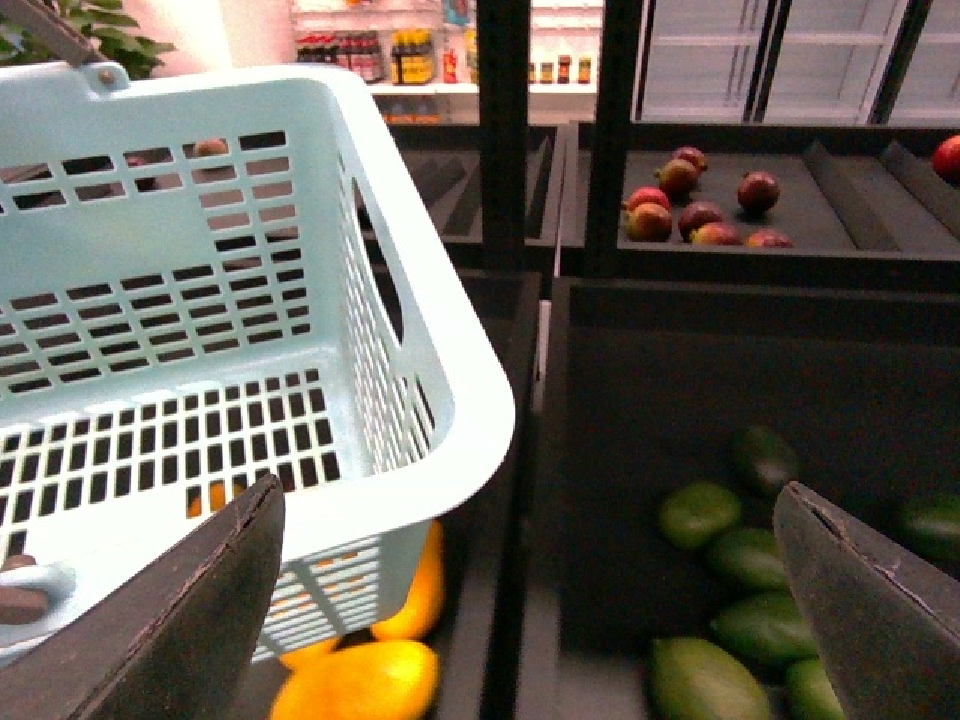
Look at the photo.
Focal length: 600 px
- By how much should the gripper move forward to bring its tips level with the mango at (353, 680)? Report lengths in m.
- 0.132 meters.
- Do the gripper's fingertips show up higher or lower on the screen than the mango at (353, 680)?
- Higher.
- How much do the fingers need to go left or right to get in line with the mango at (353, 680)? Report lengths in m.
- 0.083 meters left.
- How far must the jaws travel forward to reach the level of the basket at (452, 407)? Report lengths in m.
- 0.072 meters.
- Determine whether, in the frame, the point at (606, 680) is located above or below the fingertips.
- Below.
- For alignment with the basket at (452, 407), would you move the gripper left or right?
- Left.
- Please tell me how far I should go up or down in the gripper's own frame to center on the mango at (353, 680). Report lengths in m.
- 0.262 meters down.
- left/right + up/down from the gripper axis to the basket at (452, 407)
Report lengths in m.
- 0.017 meters left and 0.029 meters down.
